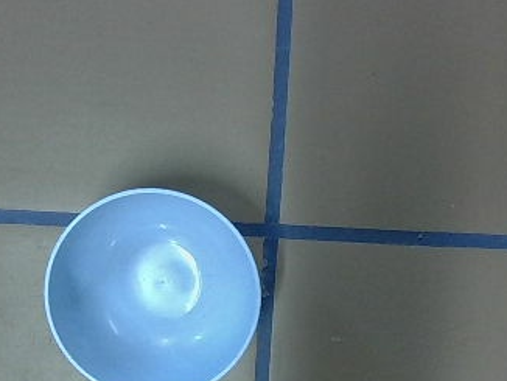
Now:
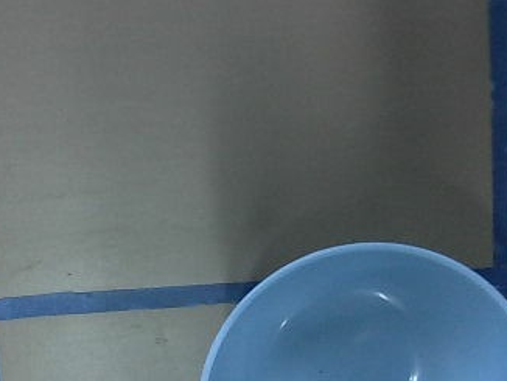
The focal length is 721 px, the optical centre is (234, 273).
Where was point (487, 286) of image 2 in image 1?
[232, 228]
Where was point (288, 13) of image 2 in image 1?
[143, 41]
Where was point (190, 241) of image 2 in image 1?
[67, 183]
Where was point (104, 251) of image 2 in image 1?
[10, 182]
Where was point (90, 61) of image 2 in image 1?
[13, 57]
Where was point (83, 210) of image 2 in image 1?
out of view
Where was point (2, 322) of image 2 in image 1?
out of view
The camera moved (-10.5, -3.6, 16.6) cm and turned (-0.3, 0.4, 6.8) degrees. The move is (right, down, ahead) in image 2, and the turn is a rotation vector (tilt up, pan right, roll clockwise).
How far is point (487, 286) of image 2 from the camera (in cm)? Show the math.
Match in image 1: (232, 228)
Lens distortion: small
Without the rotation = (232, 228) rotated by (0.3, -0.4, -6.8) degrees = (221, 225)
Disparity in x = 221 - 487 = -266 px
Pixels from centre = 221 - 234 = -13 px
Depth = (focal length * move right - pixels from centre * move ahead) / disparity = (721 * (-10.5) - (-13) * 16.6) / (-266) = (-7570.5 - (-215.8)) / (-266) = -7354.7 / (-266) = 27.6 cm
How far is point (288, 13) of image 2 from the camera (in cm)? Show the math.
Match in image 1: (143, 41)
Lens distortion: small
Without the rotation = (143, 41) rotated by (0.3, -0.4, -6.8) degrees = (111, 49)
Disparity in x = 111 - 288 = -177 px
Pixels from centre = 111 - 234 = -123 px
Depth = (focal length * move right - pixels from centre * move ahead) / disparity = (721 * (-10.5) - (-123) * 16.6) / (-177) = (-7570.5 - (-2041.8)) / (-177) = -5528.7 / (-177) = 31.2 cm
